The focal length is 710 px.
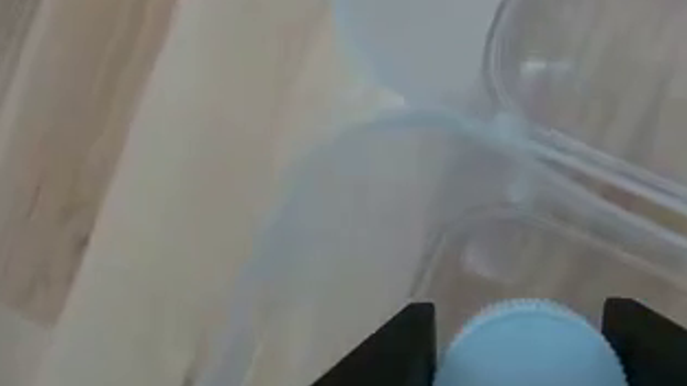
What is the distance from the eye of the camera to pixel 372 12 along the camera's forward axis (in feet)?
0.64

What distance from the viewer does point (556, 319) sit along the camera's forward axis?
0.09 m

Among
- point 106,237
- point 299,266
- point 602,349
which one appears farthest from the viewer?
point 106,237

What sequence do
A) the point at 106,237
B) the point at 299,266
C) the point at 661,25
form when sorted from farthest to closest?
1. the point at 106,237
2. the point at 299,266
3. the point at 661,25

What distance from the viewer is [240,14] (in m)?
0.21

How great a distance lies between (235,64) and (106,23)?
4.5cm

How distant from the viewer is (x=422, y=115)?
0.620ft

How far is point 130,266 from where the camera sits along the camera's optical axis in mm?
218

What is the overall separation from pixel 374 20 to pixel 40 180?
4.46 inches

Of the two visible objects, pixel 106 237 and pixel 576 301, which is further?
pixel 106 237

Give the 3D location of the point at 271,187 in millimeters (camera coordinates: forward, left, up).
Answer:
(203, 19, 1)

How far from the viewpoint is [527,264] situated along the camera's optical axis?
17.8 cm

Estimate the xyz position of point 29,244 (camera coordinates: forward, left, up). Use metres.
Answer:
(0.230, 0.093, -0.016)

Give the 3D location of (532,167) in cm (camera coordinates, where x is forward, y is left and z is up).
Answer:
(17.8, -4.9, 0.6)

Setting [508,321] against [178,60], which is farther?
[178,60]

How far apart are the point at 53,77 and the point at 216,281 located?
0.267ft

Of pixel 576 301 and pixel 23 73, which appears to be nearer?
pixel 576 301

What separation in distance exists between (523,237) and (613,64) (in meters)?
0.05

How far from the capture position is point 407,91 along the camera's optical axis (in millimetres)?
191

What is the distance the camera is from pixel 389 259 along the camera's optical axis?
0.19 meters

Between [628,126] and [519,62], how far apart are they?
0.03 m

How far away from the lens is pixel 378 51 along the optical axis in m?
0.19

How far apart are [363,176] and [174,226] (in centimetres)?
5.8
